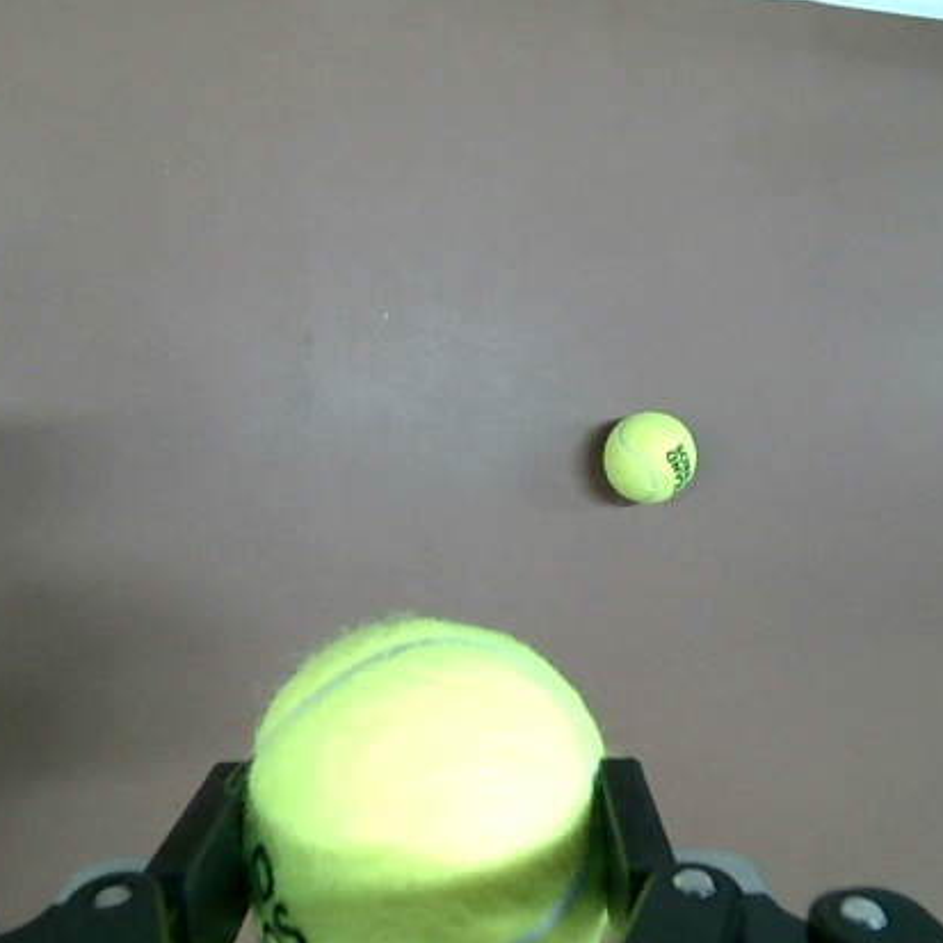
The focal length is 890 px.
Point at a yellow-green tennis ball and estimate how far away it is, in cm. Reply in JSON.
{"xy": [425, 868], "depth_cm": 12.4}
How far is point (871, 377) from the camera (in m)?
0.756
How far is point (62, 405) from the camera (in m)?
0.568
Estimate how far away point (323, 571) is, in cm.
62.0
